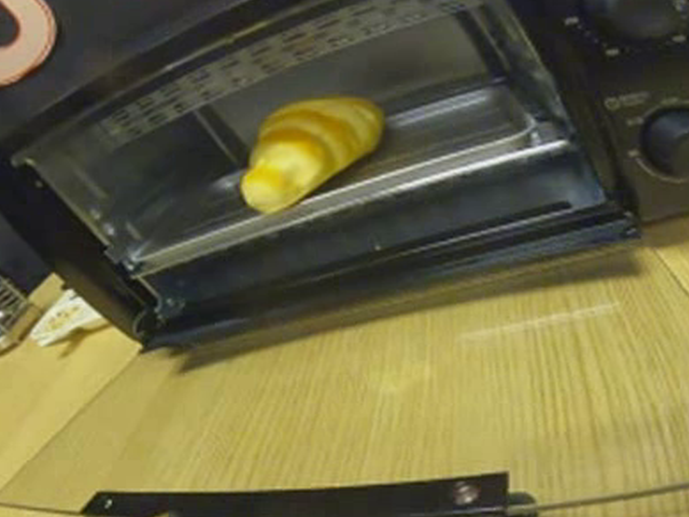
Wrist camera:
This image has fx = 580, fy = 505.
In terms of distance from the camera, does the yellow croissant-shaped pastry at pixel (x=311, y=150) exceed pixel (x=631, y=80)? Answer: Yes
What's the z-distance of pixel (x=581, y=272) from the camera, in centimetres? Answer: About 26.4 centimetres from the camera.
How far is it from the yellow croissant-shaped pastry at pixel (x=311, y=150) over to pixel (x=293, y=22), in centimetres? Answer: 8.0 centimetres
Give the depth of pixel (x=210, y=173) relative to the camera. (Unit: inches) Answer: Its depth is about 18.5 inches.
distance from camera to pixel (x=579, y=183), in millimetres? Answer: I'd say 255 millimetres.
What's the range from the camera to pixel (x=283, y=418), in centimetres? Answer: Depth: 27.1 centimetres.
